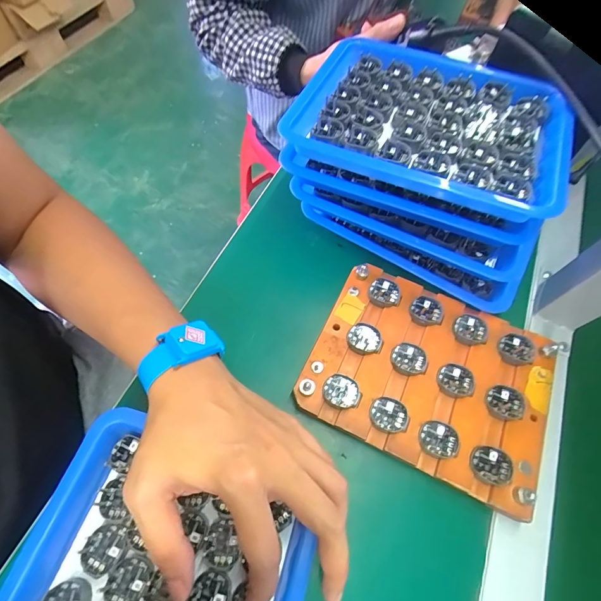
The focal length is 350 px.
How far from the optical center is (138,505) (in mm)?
196

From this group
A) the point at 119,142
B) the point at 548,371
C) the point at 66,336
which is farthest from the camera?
the point at 119,142

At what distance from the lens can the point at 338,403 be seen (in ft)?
0.896

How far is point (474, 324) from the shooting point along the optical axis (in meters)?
0.308

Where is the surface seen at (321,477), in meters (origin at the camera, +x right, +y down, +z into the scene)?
(0.013, 0.111, 0.223)

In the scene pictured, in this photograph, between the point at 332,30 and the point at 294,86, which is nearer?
the point at 294,86

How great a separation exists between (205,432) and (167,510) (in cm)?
4.5

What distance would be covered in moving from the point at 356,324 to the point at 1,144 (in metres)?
0.334

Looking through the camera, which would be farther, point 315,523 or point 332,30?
point 332,30

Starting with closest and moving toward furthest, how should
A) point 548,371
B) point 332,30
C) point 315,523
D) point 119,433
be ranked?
1. point 315,523
2. point 119,433
3. point 548,371
4. point 332,30

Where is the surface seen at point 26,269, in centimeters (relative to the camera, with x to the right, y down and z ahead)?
(-23.7, -2.7, 30.6)

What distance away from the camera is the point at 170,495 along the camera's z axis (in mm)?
205

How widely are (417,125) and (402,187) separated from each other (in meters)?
0.065

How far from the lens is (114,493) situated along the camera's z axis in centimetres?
24.5

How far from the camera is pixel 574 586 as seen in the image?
1.149 ft

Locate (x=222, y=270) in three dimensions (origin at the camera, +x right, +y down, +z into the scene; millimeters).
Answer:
(-95, -37, 432)

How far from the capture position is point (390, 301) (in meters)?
0.316

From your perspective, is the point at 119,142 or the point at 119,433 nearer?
the point at 119,433

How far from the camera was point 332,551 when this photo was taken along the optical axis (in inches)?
7.98

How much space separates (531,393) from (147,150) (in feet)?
5.889

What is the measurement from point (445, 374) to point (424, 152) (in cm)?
17.8

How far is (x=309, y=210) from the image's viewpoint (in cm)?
34.5

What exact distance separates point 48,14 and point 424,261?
2.358 meters
